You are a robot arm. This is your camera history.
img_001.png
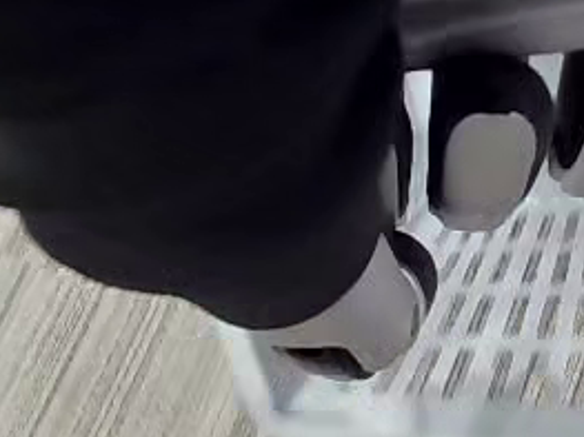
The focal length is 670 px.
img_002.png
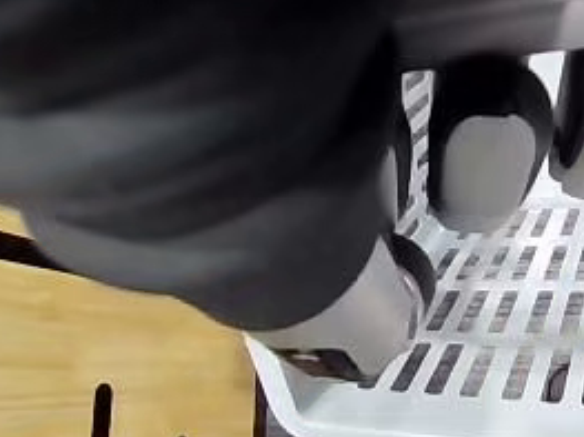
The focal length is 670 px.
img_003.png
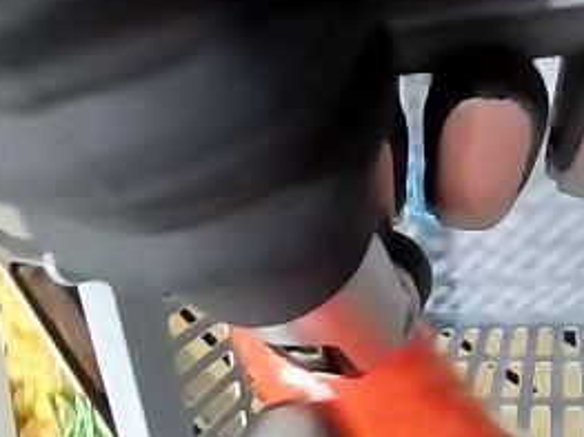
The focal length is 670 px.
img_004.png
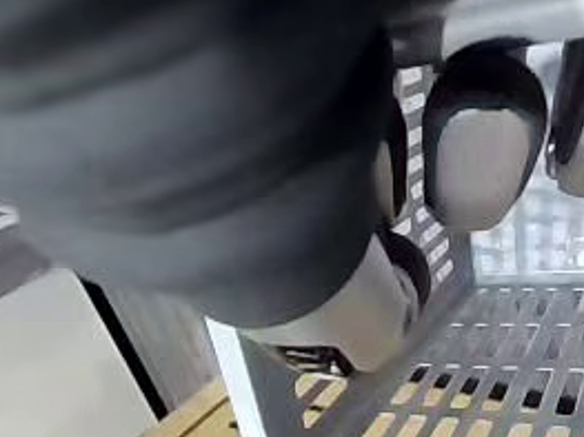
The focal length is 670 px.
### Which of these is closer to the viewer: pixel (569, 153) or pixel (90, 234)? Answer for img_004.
Closer: pixel (90, 234)

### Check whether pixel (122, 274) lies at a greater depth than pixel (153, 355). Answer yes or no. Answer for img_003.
No

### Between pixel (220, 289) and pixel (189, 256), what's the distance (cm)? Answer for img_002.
Best guess: 0.8 cm.

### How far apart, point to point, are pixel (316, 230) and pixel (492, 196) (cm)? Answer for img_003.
Around 4.0 cm, point to point.

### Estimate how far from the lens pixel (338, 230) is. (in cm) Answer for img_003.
7.8 cm, roughly.

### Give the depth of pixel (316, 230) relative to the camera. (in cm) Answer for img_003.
About 7.6 cm.

